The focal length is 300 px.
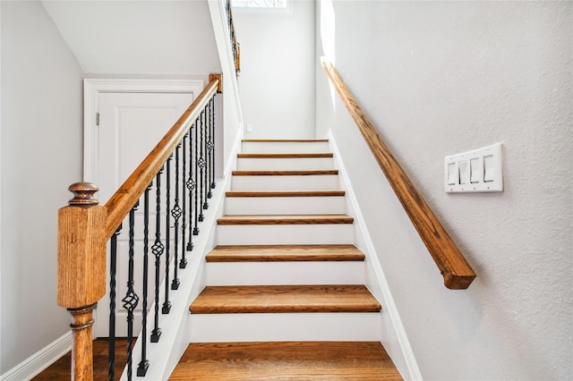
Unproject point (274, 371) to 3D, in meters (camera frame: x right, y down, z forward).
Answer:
(-0.05, 0.74, 1.21)

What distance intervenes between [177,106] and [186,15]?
0.70 m

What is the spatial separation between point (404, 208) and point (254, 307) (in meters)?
0.83

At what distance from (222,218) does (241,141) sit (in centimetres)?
124

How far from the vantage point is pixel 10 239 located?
5.95 feet

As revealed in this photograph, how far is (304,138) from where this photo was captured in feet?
14.6

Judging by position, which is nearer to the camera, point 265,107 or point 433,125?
point 433,125

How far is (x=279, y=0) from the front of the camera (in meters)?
4.48

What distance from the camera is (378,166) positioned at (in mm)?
1500

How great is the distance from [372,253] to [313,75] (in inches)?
141

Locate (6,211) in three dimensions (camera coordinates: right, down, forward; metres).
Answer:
(-1.68, 0.13, 1.79)

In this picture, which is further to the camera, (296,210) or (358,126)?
(296,210)

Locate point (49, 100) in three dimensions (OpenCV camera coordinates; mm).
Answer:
(-1651, -627, 2074)

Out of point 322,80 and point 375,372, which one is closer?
point 375,372

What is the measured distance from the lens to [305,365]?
1250 mm

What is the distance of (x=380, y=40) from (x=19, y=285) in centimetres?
256

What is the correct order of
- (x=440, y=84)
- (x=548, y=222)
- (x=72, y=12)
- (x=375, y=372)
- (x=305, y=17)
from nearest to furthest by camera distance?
(x=548, y=222)
(x=440, y=84)
(x=375, y=372)
(x=72, y=12)
(x=305, y=17)

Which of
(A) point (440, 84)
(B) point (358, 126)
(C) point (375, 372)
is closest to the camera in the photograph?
(A) point (440, 84)

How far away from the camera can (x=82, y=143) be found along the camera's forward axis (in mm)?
2375

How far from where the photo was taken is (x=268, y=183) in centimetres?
247

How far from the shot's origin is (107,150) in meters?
2.41

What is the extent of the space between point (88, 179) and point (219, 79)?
4.37 ft

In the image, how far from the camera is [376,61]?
1563 millimetres
